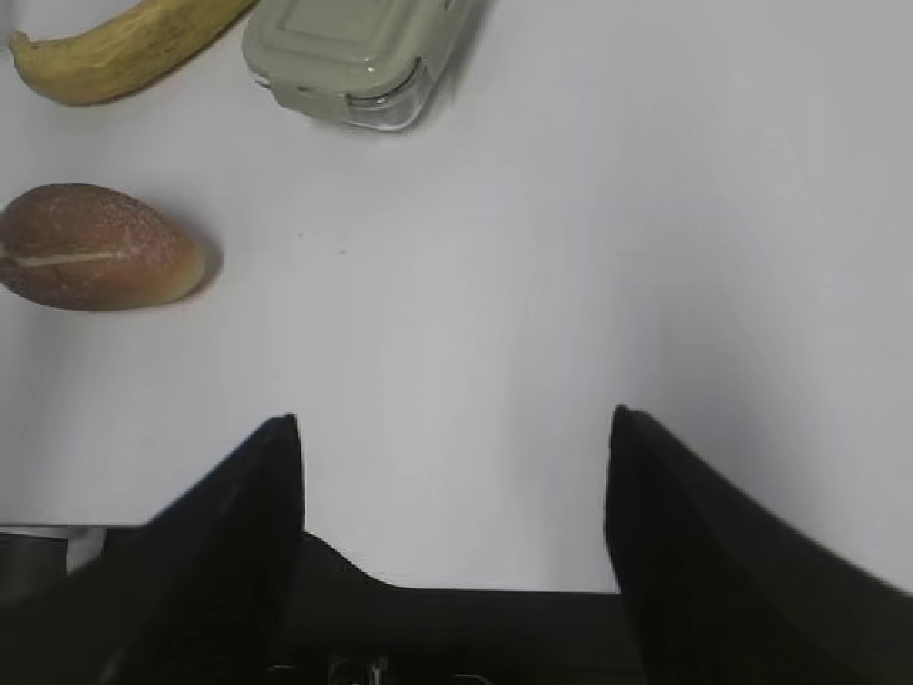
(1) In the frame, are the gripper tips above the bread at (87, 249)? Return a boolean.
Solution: False.
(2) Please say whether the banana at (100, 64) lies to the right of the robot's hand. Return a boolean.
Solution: False
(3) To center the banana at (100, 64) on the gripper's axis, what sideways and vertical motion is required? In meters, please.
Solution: 0.203 meters to the left, 0.036 meters up.
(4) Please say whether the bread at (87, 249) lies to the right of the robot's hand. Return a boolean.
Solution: False
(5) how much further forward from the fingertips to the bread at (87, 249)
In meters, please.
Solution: 0.227 meters.
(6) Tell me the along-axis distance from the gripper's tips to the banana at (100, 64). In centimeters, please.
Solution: 35.1 centimeters.
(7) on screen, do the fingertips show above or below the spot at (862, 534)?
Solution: Above.
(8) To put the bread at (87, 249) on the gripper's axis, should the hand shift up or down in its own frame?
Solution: Down.
